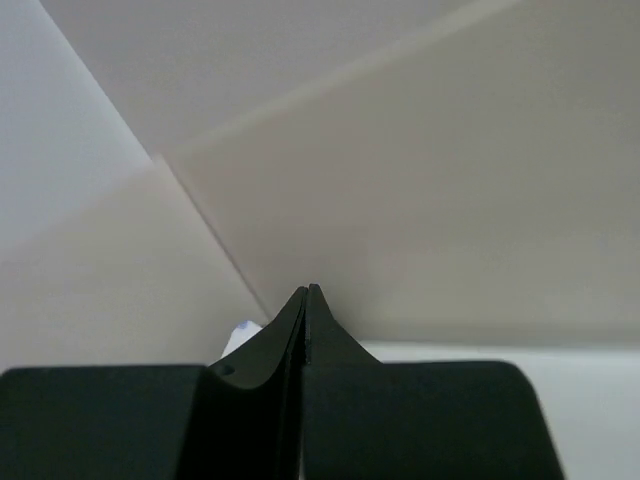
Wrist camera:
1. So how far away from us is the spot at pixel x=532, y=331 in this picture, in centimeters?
69.2 centimeters
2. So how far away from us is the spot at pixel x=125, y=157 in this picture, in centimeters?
85.2 centimeters
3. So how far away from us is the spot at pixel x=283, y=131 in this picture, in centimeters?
69.0 centimeters
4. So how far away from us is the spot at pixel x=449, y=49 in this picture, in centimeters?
48.5 centimeters
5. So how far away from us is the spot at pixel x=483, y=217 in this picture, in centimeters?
60.2 centimeters
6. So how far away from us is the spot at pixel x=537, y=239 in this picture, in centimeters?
58.1 centimeters
